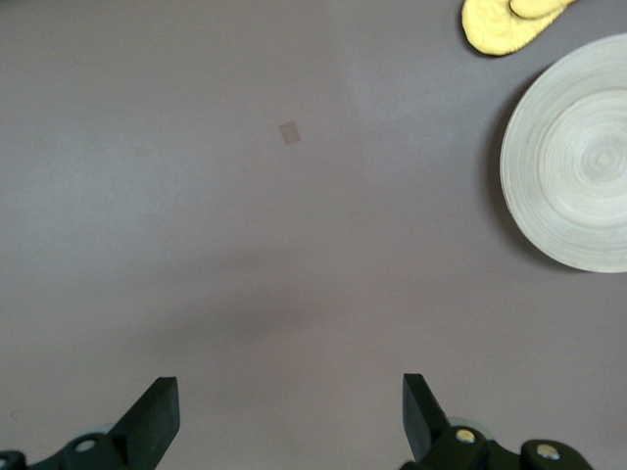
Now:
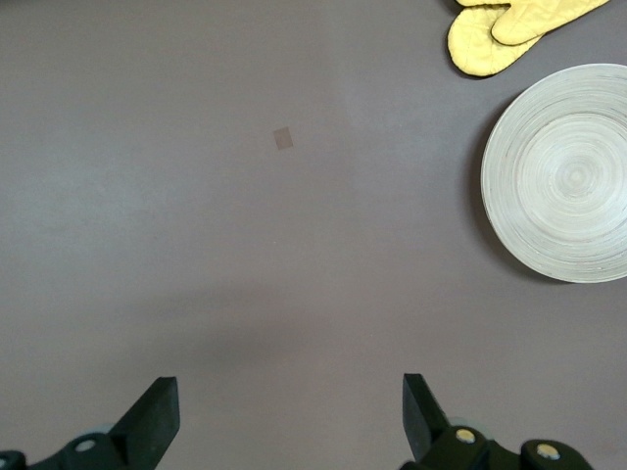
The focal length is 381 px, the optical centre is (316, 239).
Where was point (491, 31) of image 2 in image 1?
[509, 4]
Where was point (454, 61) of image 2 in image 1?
[469, 39]
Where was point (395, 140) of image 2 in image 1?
[407, 129]
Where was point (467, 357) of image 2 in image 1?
[488, 349]
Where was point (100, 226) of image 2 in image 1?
[110, 231]
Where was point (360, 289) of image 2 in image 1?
[375, 284]
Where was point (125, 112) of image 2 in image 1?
[126, 113]
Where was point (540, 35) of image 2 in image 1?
[565, 5]
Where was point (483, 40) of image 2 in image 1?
[501, 15]
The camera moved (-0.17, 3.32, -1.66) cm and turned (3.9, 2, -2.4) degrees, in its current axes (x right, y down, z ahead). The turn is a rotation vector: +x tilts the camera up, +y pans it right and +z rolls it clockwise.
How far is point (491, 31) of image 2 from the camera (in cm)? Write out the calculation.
Same point in image 1: (509, 4)
Lens distortion: small
Without the rotation = (509, 4) rotated by (-3.9, -2, 2.4) degrees = (494, 49)
Shift in y = 49 − 31 = 18 px
Pixels from centre = 49 − 239 = -190 px
Depth = (focal length × move down − pixels from centre × move ahead) ÷ shift = (381 × 3.32 − (-190) × (-1.66)) ÷ 18 = (1264.92 − 315.4) ÷ 18 = 949.52 ÷ 18 = 52.8 cm
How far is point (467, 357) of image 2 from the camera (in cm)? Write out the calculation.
Same point in image 1: (488, 349)
Lens distortion: small
Without the rotation = (488, 349) rotated by (-3.9, -2, 2.4) degrees = (471, 383)
Shift in y = 383 − 357 = 26 px
Pixels from centre = 383 − 239 = 144 px
Depth = (focal length × move down − pixels from centre × move ahead) ÷ shift = (381 × 3.32 − 144 × (-1.66)) ÷ 26 = (1264.92 − (-239.04)) ÷ 26 = 1503.96 ÷ 26 = 57.8 cm
